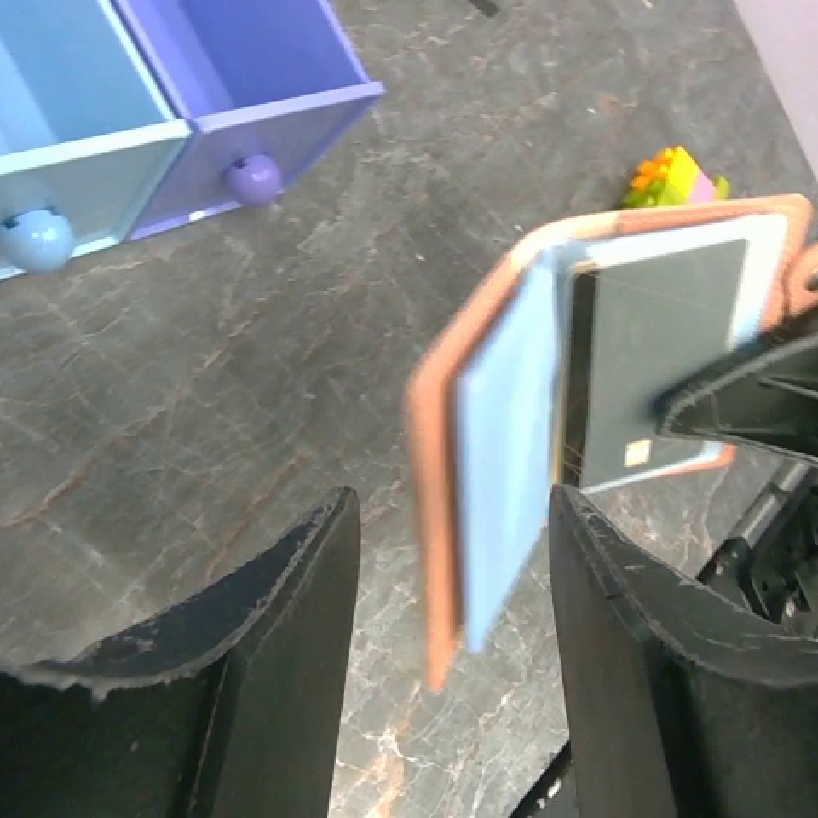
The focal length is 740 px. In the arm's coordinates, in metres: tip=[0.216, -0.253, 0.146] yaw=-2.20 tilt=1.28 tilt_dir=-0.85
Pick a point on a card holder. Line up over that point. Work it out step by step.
Card holder: at (467, 345)
Where the gripper would land: (433, 508)
Offset right in the image ~ -0.001 m
Offset up in the image ~ 0.033 m
Image right, in the arm's axes = (cos(yaw), sin(yaw)) = (cos(-2.20), sin(-2.20)) = (-0.589, -0.808)
Image up, in the arm's axes = (-sin(yaw), cos(yaw)) = (0.808, -0.589)
Move = offset right * image right + offset up * image up = -0.001 * (-0.589, -0.808) + 0.033 * (0.808, -0.589) = (0.027, -0.019) m
Goal = tip + move = (0.216, -0.253) + (0.027, -0.019) = (0.243, -0.272) m
Length of the move = sqrt(0.027**2 + (-0.019)**2) = 0.033 m
Lined up already (within 0.02 m)? 0.033 >= 0.02, so no
